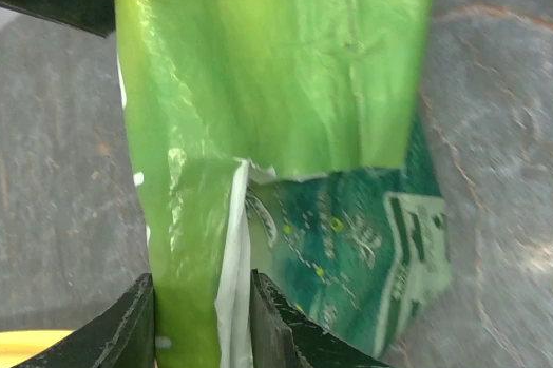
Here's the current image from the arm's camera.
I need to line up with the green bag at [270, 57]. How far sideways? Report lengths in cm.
right 2.1 cm
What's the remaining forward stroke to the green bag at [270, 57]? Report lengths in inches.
2.2 in
